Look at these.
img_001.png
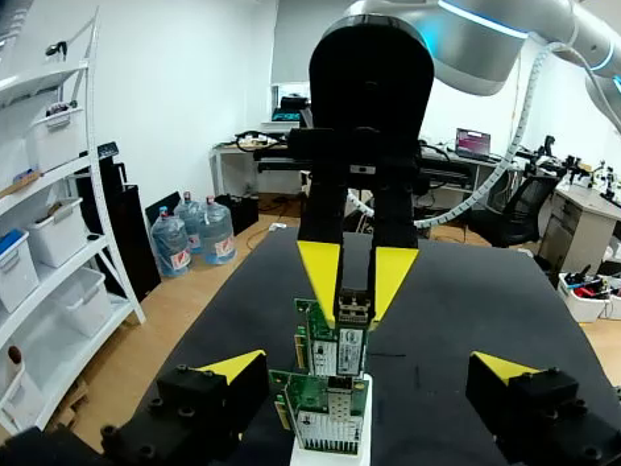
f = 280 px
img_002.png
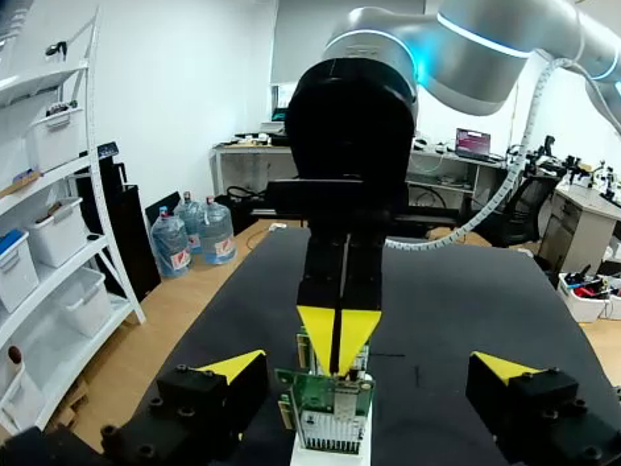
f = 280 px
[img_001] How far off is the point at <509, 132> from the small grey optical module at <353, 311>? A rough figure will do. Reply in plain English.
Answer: Going straight from the small grey optical module at <353, 311> to the point at <509, 132> covers 316 cm.
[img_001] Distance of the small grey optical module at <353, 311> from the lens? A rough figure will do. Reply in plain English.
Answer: The small grey optical module at <353, 311> is at a depth of 15 cm.
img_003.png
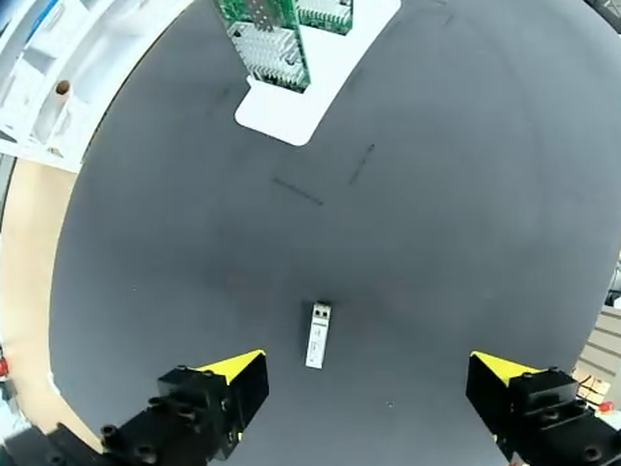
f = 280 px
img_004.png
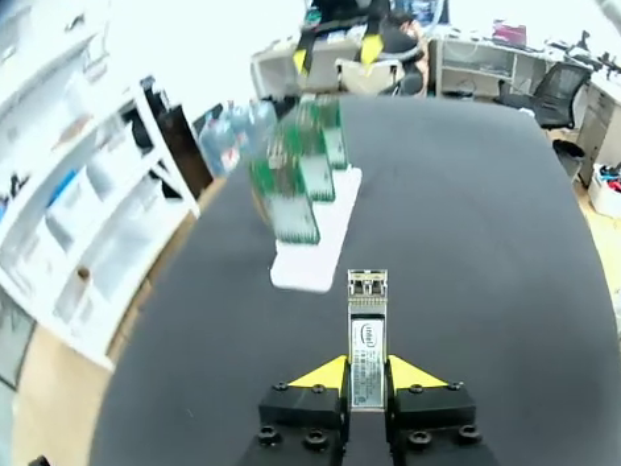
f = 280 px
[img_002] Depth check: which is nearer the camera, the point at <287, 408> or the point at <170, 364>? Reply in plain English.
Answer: In the comparison between the point at <287, 408> and the point at <170, 364>, the closer to the camera is the point at <287, 408>.
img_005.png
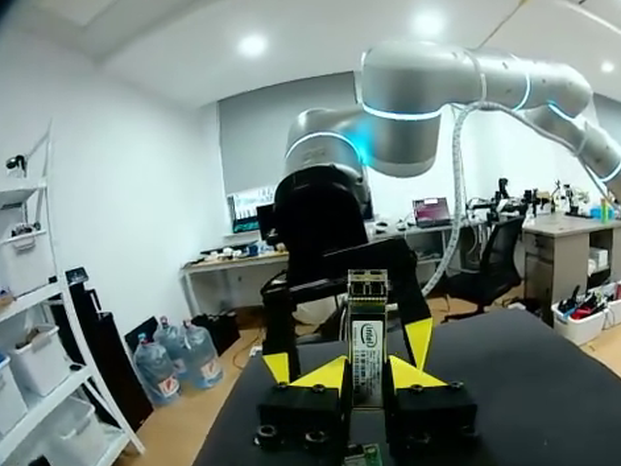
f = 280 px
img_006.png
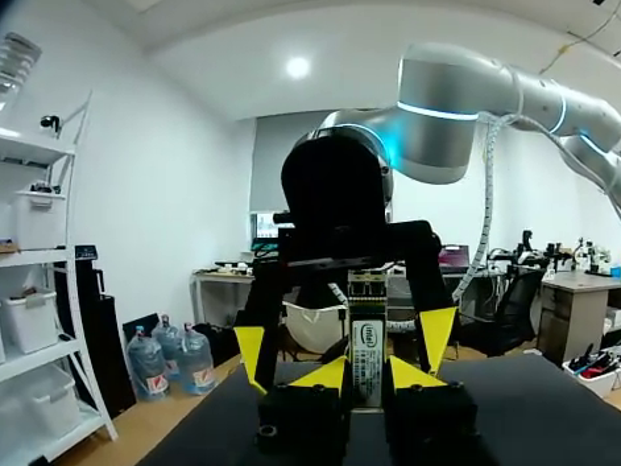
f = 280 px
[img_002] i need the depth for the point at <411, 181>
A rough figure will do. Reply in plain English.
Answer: The estimated depth of the point at <411, 181> from the camera is 247 cm.
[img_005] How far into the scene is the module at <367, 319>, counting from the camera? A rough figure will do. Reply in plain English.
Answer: The estimated depth of the module at <367, 319> from the camera is 9 cm.
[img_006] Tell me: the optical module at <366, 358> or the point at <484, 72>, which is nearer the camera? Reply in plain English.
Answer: Depth-wise, of the optical module at <366, 358> and the point at <484, 72>, the nearer is the optical module at <366, 358>.
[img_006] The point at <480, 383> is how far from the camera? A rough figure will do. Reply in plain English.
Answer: The distance between the lens and the point at <480, 383> is 38 cm.
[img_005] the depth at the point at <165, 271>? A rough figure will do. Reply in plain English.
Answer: The camera is separated from the point at <165, 271> by 243 cm.
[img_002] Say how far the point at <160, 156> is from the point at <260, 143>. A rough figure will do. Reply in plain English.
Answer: The 3D distance between the point at <160, 156> and the point at <260, 143> comes to 102 cm.
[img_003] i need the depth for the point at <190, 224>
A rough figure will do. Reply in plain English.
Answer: Relative to the camera, the point at <190, 224> sits at a depth of 25 cm.
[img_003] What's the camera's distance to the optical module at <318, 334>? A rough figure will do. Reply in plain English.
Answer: The camera's distance to the optical module at <318, 334> comes out to 22 cm.
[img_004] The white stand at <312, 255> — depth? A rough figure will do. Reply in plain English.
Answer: The white stand at <312, 255> lies at roughly 36 cm from the camera.
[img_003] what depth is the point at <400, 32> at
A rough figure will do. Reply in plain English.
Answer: Seen from the camera, the point at <400, 32> lies at a depth of 24 cm.
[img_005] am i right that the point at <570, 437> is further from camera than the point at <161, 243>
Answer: No
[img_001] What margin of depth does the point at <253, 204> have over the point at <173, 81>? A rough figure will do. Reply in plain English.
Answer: The depth gap between the point at <173, 81> and the farther point at <253, 204> is 75 cm.
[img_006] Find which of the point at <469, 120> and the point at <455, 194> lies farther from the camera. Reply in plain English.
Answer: Looking at the point at <469, 120> and the point at <455, 194>, the one further back is the point at <455, 194>.
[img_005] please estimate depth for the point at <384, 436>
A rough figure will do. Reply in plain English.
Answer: The point at <384, 436> lies at roughly 30 cm from the camera.
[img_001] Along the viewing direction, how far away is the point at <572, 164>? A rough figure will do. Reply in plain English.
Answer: The point at <572, 164> has a depth from the camera of 129 cm.
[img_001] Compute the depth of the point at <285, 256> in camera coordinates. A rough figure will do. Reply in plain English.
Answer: The point at <285, 256> is at a depth of 59 cm.
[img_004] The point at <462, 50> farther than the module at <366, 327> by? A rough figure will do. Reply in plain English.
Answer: The depth gap between the module at <366, 327> and the farther point at <462, 50> is 182 cm.
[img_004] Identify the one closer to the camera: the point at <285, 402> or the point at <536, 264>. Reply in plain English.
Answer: Depth-wise, of the point at <285, 402> and the point at <536, 264>, the nearer is the point at <285, 402>.
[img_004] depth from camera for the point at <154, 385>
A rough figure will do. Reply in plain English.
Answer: Along the camera's viewing axis, the point at <154, 385> is 28 cm out.
